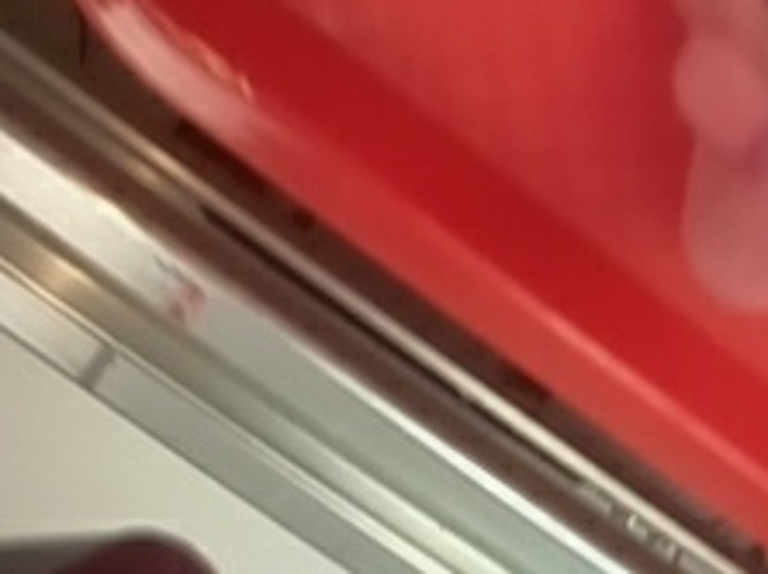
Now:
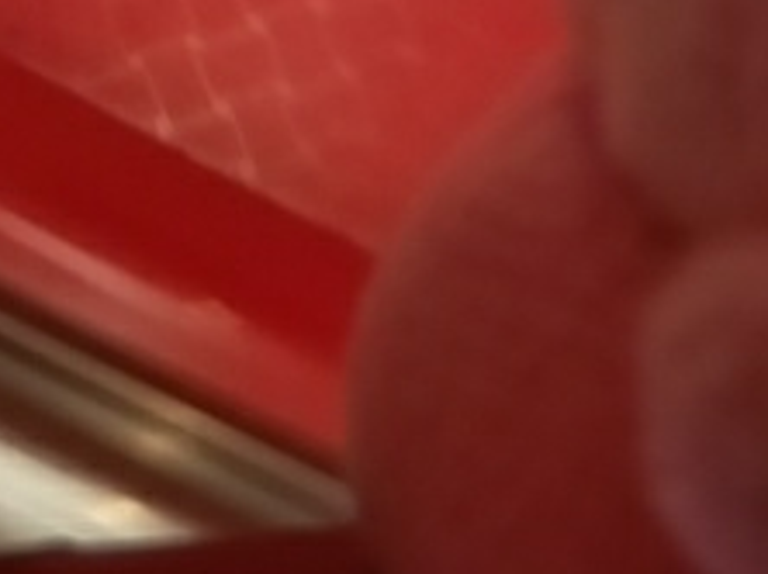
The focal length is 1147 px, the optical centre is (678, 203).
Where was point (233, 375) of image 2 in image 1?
[547, 377]
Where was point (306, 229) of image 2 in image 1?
[621, 270]
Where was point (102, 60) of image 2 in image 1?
[493, 102]
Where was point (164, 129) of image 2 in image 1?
[527, 167]
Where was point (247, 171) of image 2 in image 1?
[587, 215]
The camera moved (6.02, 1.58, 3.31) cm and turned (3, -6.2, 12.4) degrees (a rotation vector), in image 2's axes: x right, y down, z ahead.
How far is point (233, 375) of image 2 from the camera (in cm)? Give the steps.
In image 1: (547, 377)
Lens distortion: small
With the camera's turn undone = (547, 377) rotated by (-3, 6.2, -12.4) degrees = (717, 449)
Shift in x = 717 - 233 = 484 px
Pixels from centre = 717 - 678 = 39 px
Depth = (focal length × move right - pixels from centre × move ahead) / shift = (1147 × 6.02 - 39 × 3.31) / 484 = (6904.94 - 129.09) / 484 = 6775.85 / 484 = 14.0 cm
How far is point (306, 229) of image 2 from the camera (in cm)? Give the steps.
In image 1: (621, 270)
Lens distortion: small
With the camera's turn undone = (621, 270) rotated by (-3, 6.2, -12.4) degrees = (767, 328)
Shift in x = 767 - 306 = 461 px
Pixels from centre = 767 - 678 = 89 px
Depth = (focal length × move right - pixels from centre × move ahead) / shift = (1147 × 6.02 - 89 × 3.31) / 461 = (6904.94 - 294.59) / 461 = 6610.35 / 461 = 14.3 cm
